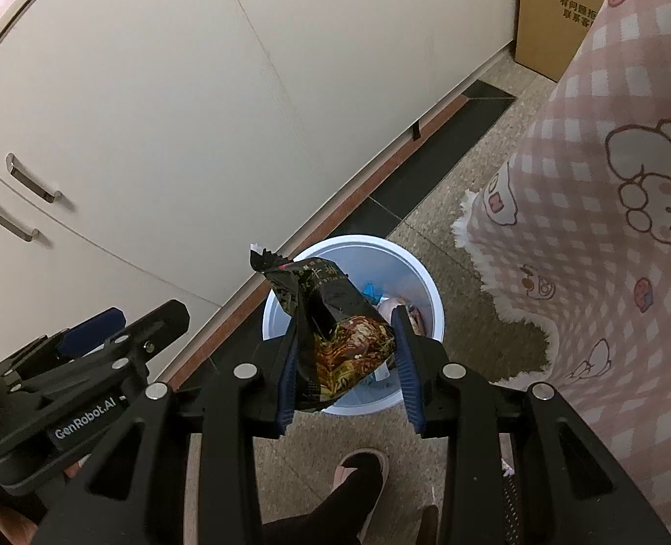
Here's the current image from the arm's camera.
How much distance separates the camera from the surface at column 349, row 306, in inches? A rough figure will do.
5
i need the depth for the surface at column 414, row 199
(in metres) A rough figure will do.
0.71
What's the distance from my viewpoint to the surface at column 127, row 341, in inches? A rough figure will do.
4
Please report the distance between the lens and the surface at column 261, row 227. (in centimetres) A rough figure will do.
59
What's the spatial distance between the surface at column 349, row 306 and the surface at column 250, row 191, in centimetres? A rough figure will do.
45
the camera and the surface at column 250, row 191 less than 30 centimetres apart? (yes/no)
no
